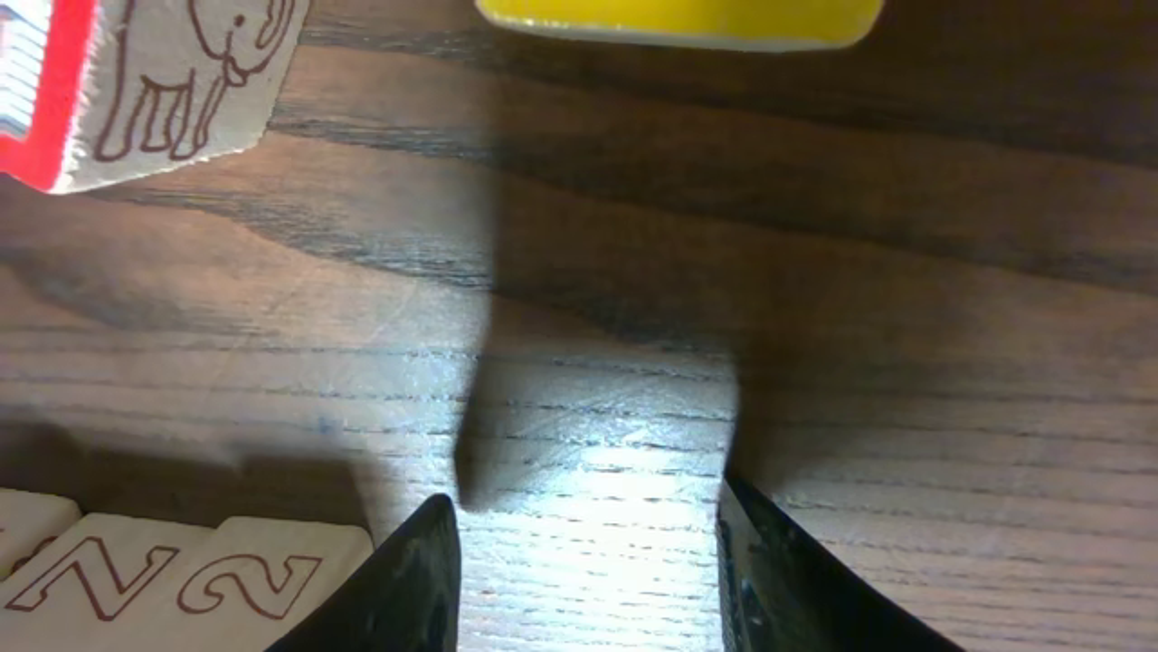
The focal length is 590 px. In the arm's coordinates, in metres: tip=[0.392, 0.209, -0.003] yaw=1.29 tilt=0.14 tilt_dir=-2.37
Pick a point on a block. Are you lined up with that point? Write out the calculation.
Block: pixel (142, 78)
Where the gripper would land: (576, 514)
Offset right in the image: about -0.037 m
Offset up in the image: about 0.068 m
Image right, in the arm's axes = (cos(yaw), sin(yaw)) = (cos(1.29), sin(1.29)) = (0.277, 0.961)
Image up, in the arm's axes = (-sin(yaw), cos(yaw)) = (-0.961, 0.277)
Move = offset right * image right + offset up * image up = -0.037 * (0.277, 0.961) + 0.068 * (-0.961, 0.277) = (-0.076, -0.017) m
Goal = tip + move = (0.392, 0.209) + (-0.076, -0.017) = (0.316, 0.192) m
Distance to move = sqrt((-0.076)^2 + (-0.017)^2) = 0.078 m
Lined up (within 0.02 m)? 0.078 >= 0.02, so no
